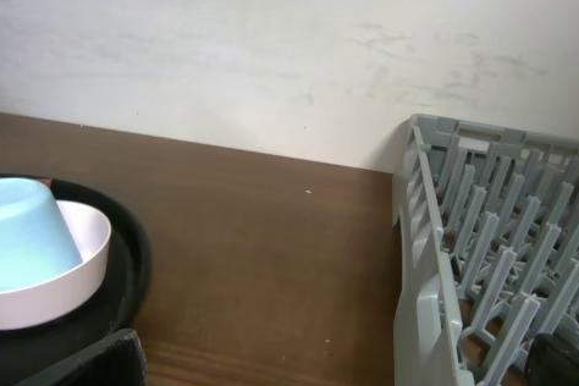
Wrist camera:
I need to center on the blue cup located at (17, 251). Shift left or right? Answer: The lateral correction needed for the blue cup located at (17, 251) is to the left.
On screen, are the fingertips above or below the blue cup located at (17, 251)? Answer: In the image, the fingertips are below the blue cup located at (17, 251).
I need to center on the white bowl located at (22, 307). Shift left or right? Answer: The lateral correction needed for the white bowl located at (22, 307) is to the left.
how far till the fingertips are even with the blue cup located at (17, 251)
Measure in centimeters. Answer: Measured along the approach axis, the fingertips are short of the blue cup located at (17, 251) by 15.0 cm.
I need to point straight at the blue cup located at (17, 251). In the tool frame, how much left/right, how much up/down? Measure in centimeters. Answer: In the end effector's frame, pointing the fingers straight at the blue cup located at (17, 251) calls for a shift of 20.7 cm left and 6.3 cm down.
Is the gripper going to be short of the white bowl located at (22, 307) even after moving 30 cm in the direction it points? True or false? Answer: false
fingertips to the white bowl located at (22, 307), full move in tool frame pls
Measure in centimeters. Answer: Using the gripper's own axes, the move from the fingertips to the white bowl located at (22, 307) is 20.6 cm left, 9.9 cm down and 13.7 cm forward.
